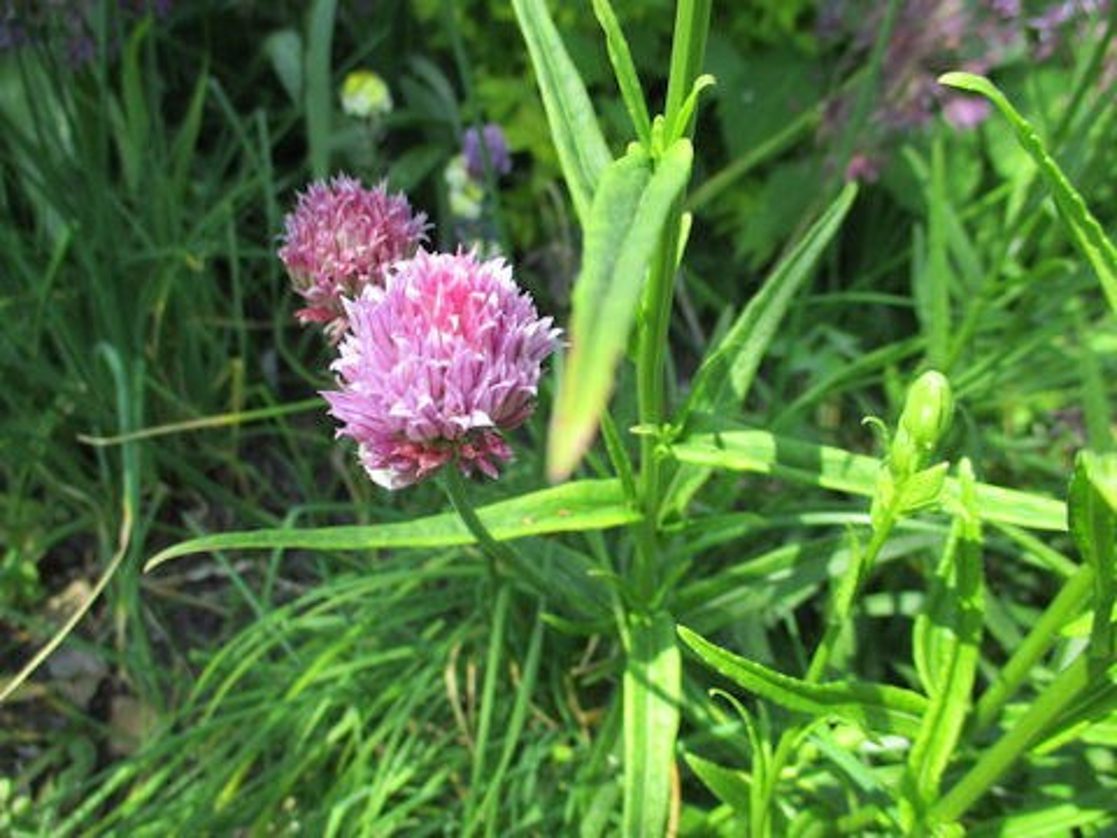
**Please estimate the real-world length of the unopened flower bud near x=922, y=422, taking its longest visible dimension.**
0.014 m.

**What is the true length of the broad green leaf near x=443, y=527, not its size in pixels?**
0.076 m.

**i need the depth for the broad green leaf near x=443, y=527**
0.232 m.

